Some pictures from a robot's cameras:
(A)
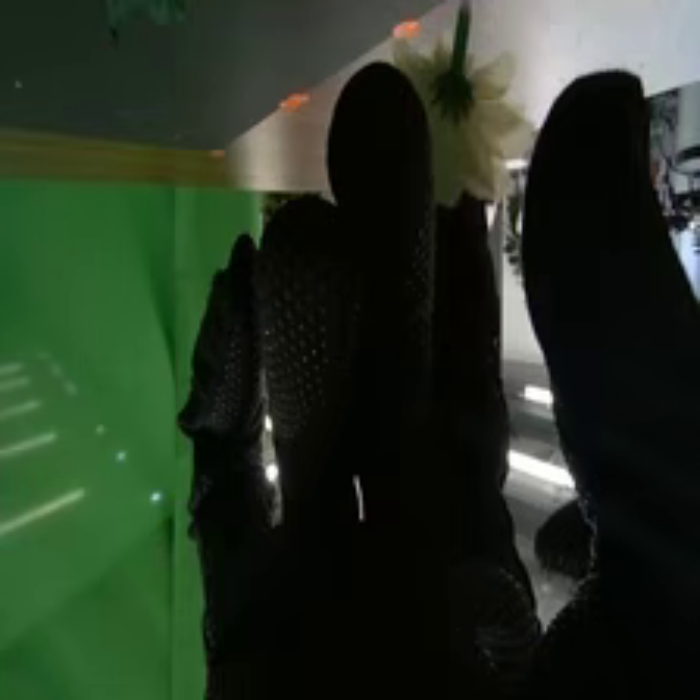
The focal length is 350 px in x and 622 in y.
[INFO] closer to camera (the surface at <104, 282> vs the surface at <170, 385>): The surface at <104, 282>.
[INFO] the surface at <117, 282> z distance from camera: 108.5 cm.
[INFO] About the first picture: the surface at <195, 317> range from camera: 124.9 cm.
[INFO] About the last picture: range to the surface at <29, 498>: 93.7 cm.
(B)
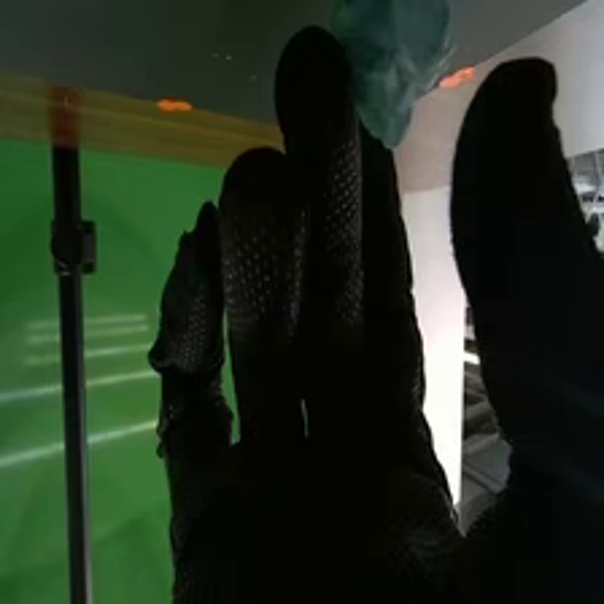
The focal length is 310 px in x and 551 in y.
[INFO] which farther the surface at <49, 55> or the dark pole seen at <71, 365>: The dark pole seen at <71, 365>.
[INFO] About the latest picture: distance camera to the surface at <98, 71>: 18.4 cm.
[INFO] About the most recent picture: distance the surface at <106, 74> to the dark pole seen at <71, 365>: 20.7 cm.
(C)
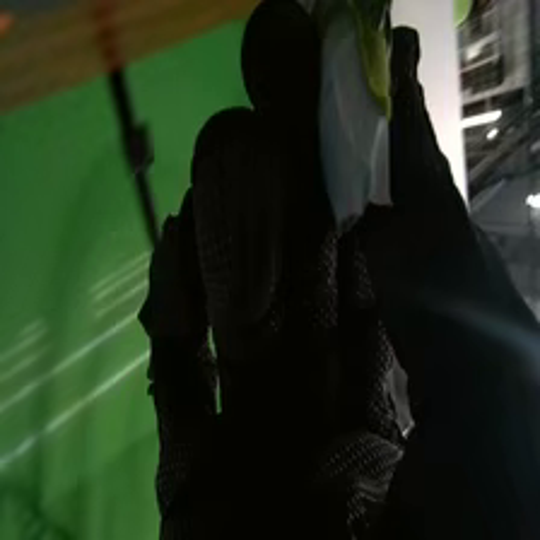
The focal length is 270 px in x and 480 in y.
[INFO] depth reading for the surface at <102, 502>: 115.9 cm.
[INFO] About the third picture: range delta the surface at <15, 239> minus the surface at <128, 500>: -20.2 cm.
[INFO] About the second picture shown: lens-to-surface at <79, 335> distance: 31.4 cm.
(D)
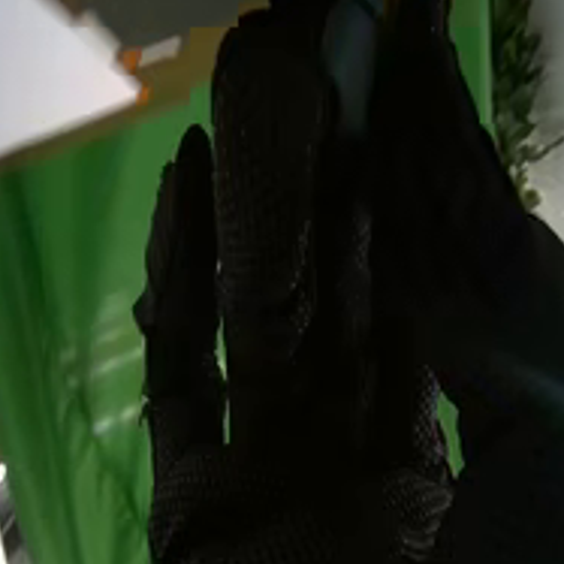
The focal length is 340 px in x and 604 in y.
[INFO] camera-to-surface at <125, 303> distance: 123.9 cm.
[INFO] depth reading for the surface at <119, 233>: 122.5 cm.
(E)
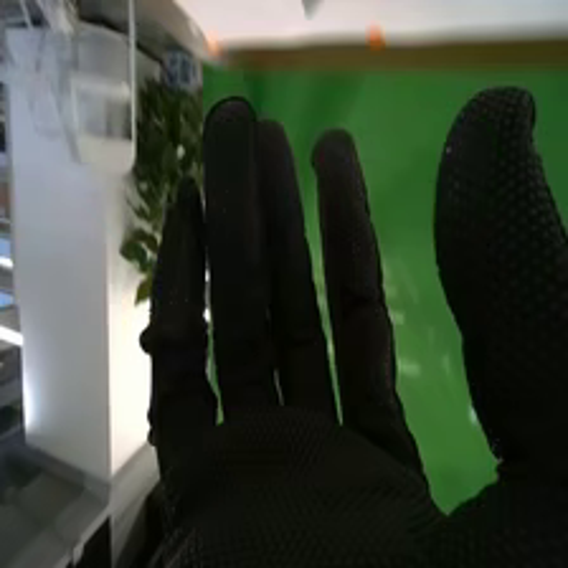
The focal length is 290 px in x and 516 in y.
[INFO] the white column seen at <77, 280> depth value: 261.6 cm.
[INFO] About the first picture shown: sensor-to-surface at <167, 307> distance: 120.5 cm.
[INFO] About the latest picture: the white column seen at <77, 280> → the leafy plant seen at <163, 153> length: 104.2 cm.
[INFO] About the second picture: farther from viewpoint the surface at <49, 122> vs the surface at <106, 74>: The surface at <49, 122>.
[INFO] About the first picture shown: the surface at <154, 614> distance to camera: 119.8 cm.
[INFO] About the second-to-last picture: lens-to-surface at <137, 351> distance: 126.5 cm.
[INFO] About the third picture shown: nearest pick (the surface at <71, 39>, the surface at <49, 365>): The surface at <71, 39>.
